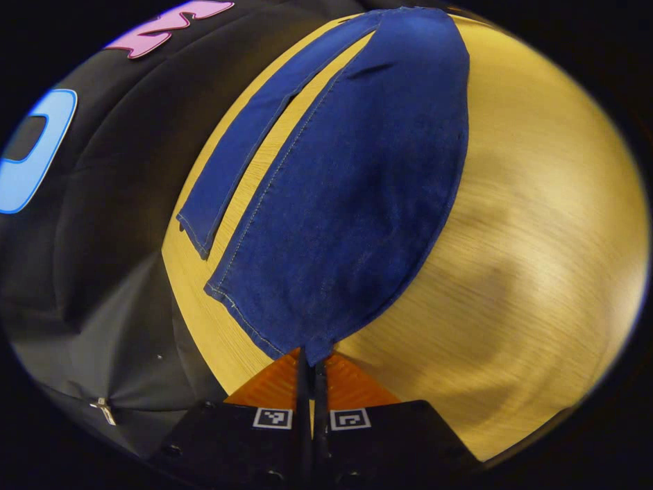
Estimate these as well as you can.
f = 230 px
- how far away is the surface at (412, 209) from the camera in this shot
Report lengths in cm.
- about 12.0cm
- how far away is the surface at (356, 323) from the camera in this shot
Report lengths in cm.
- about 12.5cm
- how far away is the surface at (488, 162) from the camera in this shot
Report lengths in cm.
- about 9.6cm
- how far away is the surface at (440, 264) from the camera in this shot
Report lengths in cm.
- about 10.7cm
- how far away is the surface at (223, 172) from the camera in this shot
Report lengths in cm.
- about 28.8cm
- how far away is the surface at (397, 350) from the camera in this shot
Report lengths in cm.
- about 10.8cm
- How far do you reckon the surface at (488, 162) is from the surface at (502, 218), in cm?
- about 3.9cm
